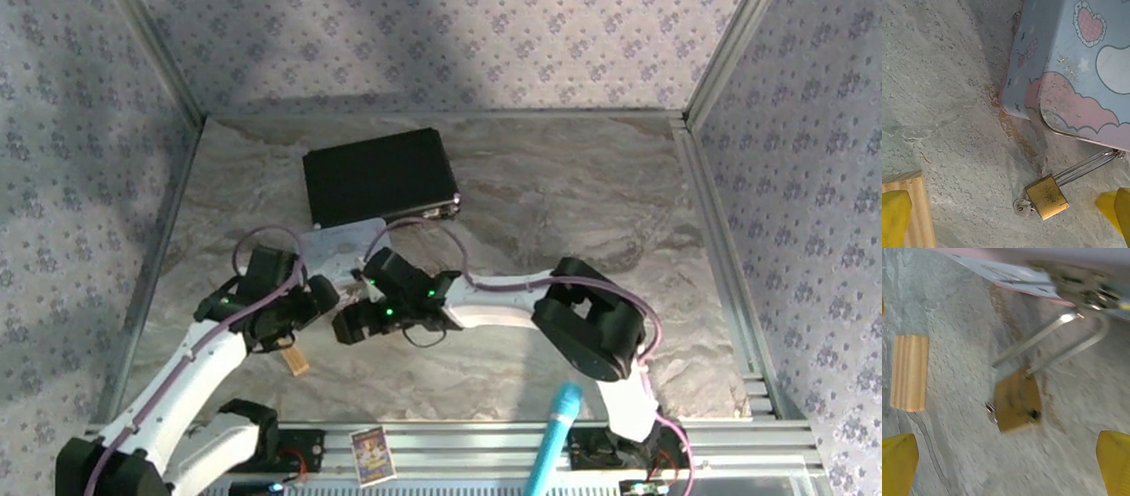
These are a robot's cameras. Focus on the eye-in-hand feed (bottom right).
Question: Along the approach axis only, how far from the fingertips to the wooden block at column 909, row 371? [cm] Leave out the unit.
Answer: 8.4

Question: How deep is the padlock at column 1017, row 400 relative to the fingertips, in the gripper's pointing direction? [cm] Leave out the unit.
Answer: 2.5

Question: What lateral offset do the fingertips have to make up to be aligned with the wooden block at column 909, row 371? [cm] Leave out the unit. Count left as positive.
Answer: 7.7

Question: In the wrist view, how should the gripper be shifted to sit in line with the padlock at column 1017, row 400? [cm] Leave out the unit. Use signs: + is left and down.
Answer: [-0.5, -0.4]

